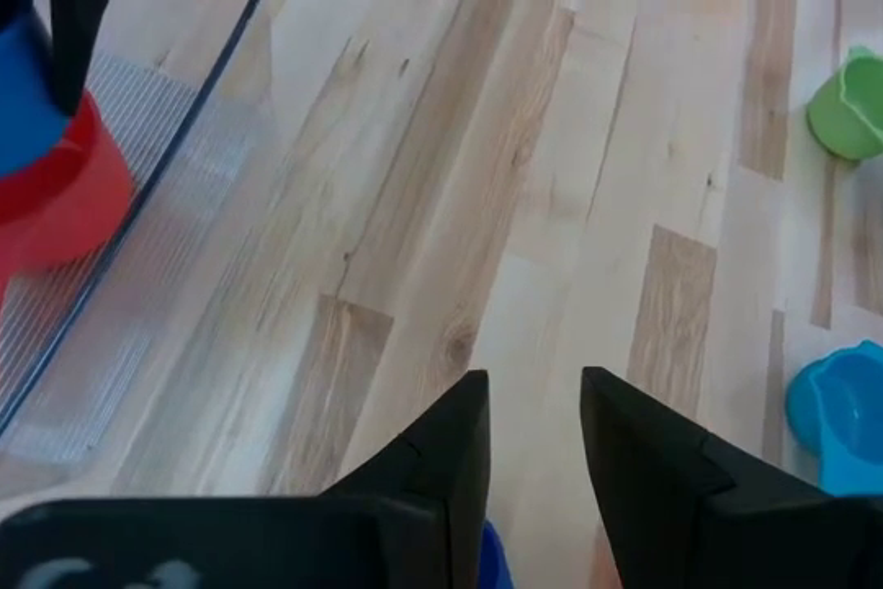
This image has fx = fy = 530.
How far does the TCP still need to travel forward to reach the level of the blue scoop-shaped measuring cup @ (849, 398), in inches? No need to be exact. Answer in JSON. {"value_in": 7}
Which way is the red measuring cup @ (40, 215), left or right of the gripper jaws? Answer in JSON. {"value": "left"}
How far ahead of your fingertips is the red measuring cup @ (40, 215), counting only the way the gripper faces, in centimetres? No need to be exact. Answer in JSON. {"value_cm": 10}
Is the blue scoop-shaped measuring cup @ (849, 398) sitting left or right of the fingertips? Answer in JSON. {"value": "right"}
